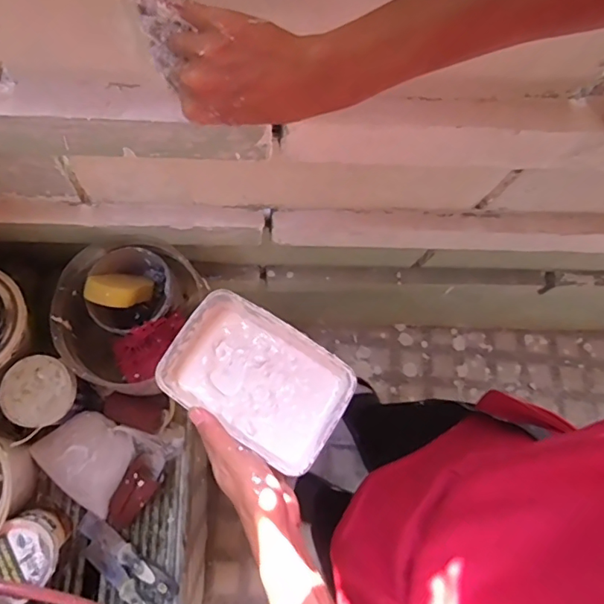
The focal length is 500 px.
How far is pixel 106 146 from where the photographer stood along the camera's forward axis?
1.774 feet

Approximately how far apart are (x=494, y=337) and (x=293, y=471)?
138.8cm

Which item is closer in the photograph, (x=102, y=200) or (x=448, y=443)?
(x=448, y=443)

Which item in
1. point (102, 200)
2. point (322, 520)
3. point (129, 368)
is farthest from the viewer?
point (322, 520)

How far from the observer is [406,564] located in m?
0.474

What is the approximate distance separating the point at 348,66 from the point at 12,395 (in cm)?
74.4

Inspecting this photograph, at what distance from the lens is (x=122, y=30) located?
42.1 cm

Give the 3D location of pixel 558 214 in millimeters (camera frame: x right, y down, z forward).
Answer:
(417, -149, 847)

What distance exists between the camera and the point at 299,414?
20.27 inches

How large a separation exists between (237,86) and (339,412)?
308mm

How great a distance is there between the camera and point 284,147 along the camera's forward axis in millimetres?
572

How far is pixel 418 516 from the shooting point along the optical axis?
1.610 feet

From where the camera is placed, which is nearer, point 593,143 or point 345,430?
point 593,143

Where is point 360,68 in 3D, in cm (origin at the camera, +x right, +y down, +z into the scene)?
(3.8, -15.4, 31.6)

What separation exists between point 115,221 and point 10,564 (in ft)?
1.718

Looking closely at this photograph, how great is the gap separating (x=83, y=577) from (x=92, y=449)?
0.754ft

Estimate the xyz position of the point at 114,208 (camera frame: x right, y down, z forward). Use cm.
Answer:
(-30.1, -15.0, 76.1)

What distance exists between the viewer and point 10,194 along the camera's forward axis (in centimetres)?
71.1

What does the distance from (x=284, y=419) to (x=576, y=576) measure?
0.262 metres

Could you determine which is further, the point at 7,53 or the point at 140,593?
the point at 140,593

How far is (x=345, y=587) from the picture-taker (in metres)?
0.541

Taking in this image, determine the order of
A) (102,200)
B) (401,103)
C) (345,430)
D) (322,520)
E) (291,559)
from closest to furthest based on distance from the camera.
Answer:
(291,559) → (401,103) → (102,200) → (322,520) → (345,430)

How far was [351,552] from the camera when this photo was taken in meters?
0.546
